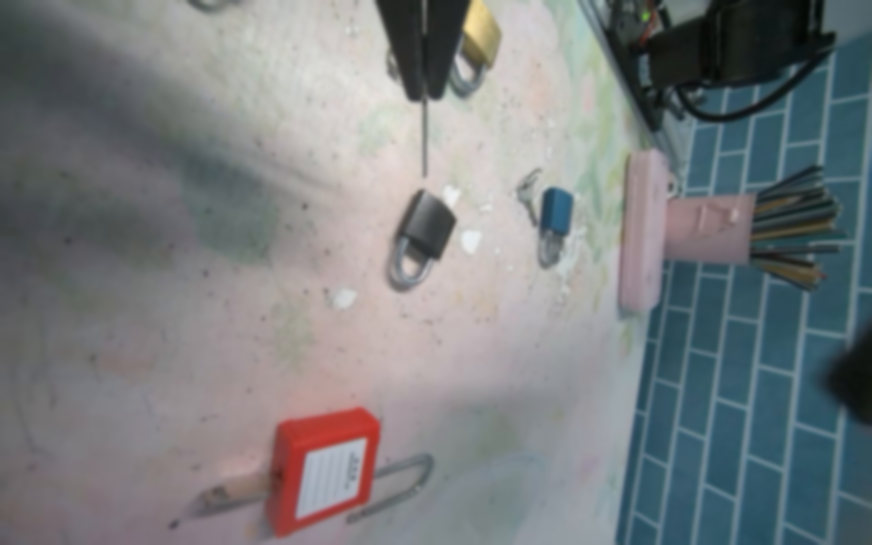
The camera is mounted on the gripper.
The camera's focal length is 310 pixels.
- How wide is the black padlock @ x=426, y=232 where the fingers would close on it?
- 0.030 m.
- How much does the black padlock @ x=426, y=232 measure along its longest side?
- 0.051 m.
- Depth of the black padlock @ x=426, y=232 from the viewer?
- 0.179 m.
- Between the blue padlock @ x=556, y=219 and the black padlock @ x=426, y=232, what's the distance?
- 0.153 m.
